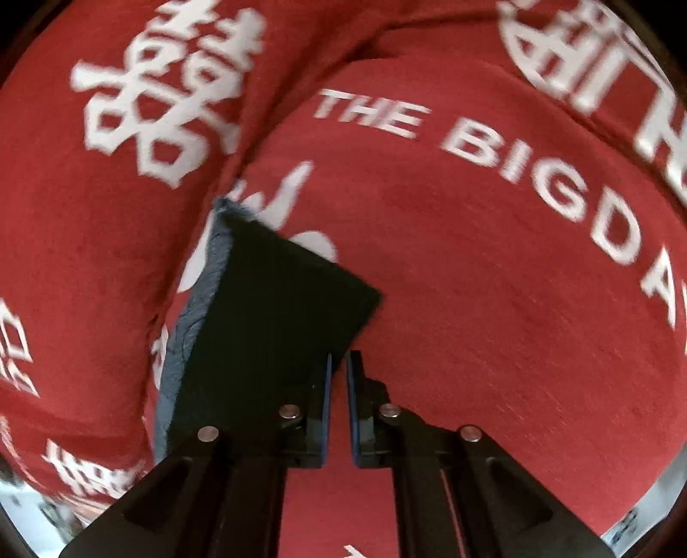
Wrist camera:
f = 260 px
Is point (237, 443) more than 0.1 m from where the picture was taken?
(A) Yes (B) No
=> (B)
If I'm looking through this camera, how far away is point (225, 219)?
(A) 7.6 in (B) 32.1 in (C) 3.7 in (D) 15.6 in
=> (A)
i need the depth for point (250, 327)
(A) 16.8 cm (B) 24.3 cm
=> (A)
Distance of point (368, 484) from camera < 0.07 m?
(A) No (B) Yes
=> (A)
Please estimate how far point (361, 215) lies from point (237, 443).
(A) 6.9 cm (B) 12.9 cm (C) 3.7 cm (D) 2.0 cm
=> (B)
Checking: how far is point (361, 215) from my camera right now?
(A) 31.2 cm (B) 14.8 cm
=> (B)
